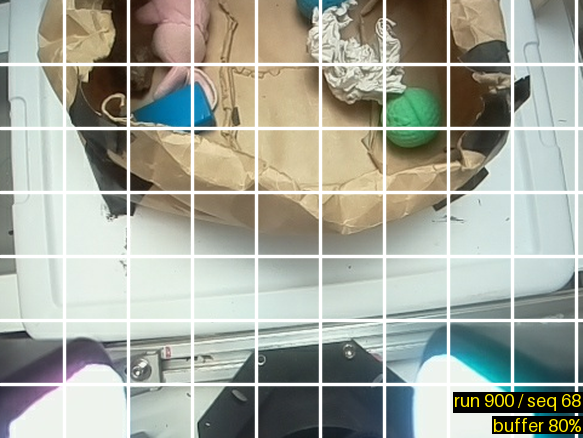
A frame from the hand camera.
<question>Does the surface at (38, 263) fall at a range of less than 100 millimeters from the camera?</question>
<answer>No</answer>
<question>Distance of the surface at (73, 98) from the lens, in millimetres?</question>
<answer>It's about 175 millimeters away.</answer>
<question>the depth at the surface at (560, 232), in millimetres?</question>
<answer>Depth: 284 millimeters.</answer>
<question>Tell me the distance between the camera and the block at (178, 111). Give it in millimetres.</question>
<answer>I'd estimate 258 millimeters.</answer>
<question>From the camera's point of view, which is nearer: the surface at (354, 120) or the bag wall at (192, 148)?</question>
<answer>The bag wall at (192, 148) is closer to the camera.</answer>
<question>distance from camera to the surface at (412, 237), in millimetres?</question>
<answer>That's 276 millimeters.</answer>
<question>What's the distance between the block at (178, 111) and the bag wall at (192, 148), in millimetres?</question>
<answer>That's roughly 102 millimeters.</answer>
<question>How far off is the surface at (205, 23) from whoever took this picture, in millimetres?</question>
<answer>Estimated at 267 millimeters.</answer>
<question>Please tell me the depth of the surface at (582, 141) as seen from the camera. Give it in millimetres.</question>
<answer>Around 294 millimeters.</answer>
